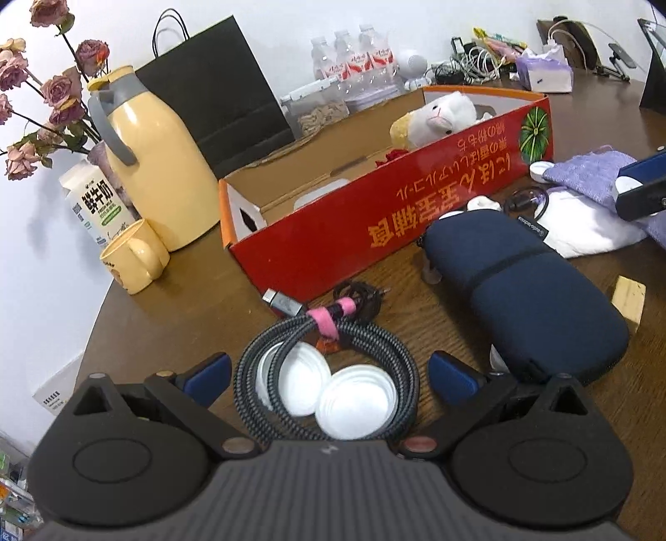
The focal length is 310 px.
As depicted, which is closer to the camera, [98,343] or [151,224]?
[98,343]

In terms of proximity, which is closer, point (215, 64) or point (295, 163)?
point (295, 163)

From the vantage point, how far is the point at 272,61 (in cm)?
56.2

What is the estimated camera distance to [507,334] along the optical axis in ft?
0.39

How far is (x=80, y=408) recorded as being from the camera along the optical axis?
0.204 ft

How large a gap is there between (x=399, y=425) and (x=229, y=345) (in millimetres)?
160

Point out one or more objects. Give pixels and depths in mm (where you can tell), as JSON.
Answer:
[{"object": "coiled grey braided cable", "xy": [374, 345]}, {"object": "yellow jug", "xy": [158, 175], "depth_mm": 384}, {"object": "black paper bag", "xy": [217, 91], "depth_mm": 472}, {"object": "navy zip case", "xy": [529, 283], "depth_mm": 125}]

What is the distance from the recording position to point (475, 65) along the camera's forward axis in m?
0.62

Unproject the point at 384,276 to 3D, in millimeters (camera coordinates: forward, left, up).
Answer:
(224, -39, 1)

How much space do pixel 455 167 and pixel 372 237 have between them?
8.6 cm

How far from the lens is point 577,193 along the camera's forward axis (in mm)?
183

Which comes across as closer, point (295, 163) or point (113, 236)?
point (295, 163)

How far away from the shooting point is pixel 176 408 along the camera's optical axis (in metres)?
0.07

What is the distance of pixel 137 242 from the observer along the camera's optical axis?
14.12 inches

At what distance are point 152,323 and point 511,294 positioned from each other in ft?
1.15

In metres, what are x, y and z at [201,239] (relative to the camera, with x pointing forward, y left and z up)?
(0.446, 0.198, 0.061)

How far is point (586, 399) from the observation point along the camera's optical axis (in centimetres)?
6.4

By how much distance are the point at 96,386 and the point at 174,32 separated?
0.73 metres
